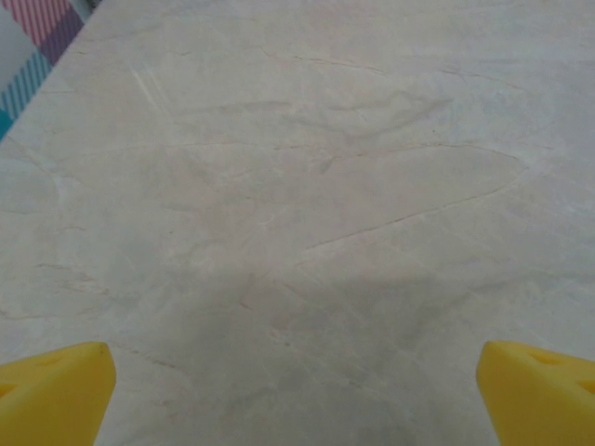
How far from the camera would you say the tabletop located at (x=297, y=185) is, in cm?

20.1 cm.

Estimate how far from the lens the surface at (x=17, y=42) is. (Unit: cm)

36.3 cm.

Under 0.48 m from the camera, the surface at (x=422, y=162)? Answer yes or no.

Yes.

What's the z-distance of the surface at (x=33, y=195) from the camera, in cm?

23.9 cm.

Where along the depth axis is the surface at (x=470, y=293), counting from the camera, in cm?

15.3 cm.

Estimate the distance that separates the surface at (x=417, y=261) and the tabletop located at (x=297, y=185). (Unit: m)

0.075 m.

